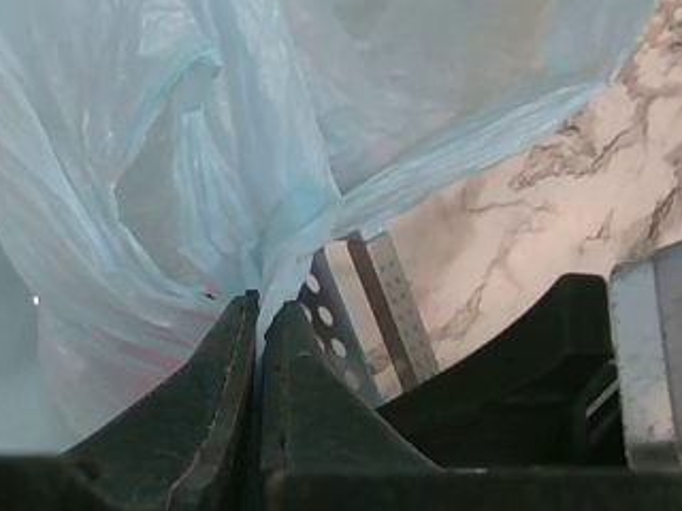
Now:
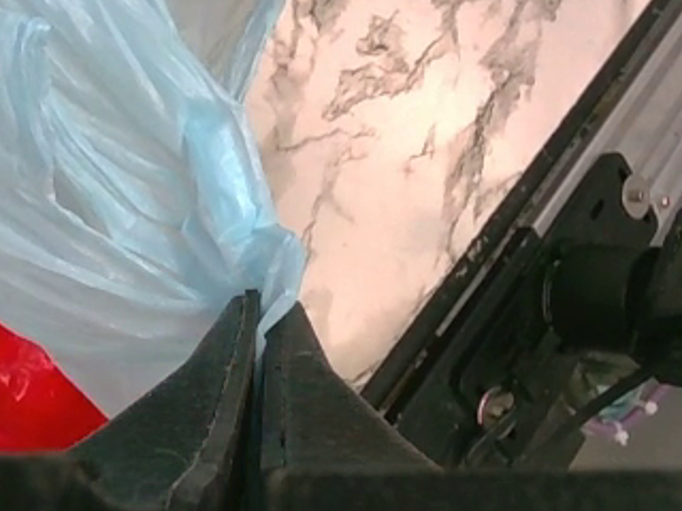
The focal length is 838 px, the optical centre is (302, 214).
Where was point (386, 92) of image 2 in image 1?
[572, 172]
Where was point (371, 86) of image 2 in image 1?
[559, 164]
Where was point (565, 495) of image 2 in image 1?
on the gripper
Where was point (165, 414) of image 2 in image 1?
on the gripper
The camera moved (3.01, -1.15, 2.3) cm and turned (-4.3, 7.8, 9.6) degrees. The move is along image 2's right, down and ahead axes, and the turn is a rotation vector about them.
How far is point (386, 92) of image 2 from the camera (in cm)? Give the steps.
In image 1: (572, 172)
Lens distortion: small
Corrected for the turn = (572, 172) rotated by (4.3, -7.8, -9.6) degrees = (437, 77)
Shift in x = 437 - 386 = 51 px
Pixels from centre = 437 - 302 = 135 px
Depth = (focal length * move right - pixels from centre * move ahead) / shift = (838 * 3.01 - 135 * 2.3) / 51 = (2522.38 - 310.5) / 51 = 2211.88 / 51 = 43.4 cm
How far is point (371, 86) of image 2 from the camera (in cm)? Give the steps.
In image 1: (559, 164)
Lens distortion: small
Corrected for the turn = (559, 164) rotated by (4.3, -7.8, -9.6) degrees = (424, 71)
Shift in x = 424 - 371 = 53 px
Pixels from centre = 424 - 302 = 122 px
Depth = (focal length * move right - pixels from centre * move ahead) / shift = (838 * 3.01 - 122 * 2.3) / 53 = (2522.38 - 280.6) / 53 = 2241.78 / 53 = 42.3 cm
